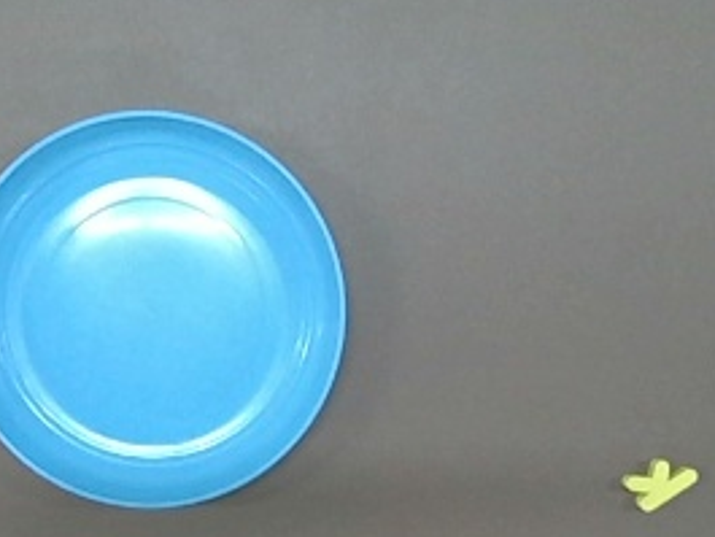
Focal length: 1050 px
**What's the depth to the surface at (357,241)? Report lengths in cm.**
55.0 cm

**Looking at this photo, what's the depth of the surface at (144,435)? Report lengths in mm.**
530 mm

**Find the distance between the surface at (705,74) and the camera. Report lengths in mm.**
569 mm

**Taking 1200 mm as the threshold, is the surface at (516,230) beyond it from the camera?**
No

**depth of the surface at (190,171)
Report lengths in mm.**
531 mm

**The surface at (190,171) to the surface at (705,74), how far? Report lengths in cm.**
26.3 cm

